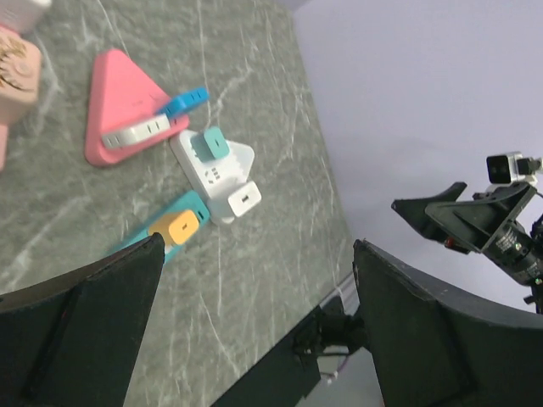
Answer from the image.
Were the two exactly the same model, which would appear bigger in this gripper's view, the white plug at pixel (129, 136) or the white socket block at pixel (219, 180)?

the white plug

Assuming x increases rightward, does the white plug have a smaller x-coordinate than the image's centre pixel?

yes

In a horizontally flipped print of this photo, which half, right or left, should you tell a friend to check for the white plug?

right

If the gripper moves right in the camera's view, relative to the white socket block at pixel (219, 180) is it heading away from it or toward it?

away from it

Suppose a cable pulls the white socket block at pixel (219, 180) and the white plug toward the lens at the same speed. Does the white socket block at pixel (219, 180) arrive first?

no

